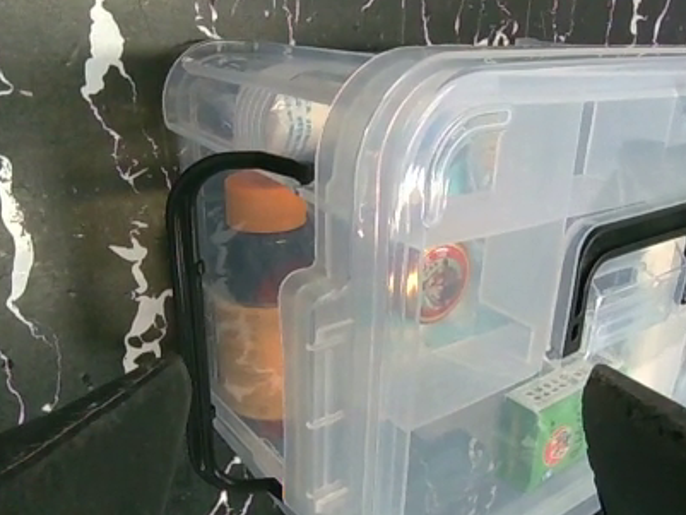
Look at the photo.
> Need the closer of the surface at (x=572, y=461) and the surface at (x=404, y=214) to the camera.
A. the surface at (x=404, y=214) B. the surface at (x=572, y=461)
A
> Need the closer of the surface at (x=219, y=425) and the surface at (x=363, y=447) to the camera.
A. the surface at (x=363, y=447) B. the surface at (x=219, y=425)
A
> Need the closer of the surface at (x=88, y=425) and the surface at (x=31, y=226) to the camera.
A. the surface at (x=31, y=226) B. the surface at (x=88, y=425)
B
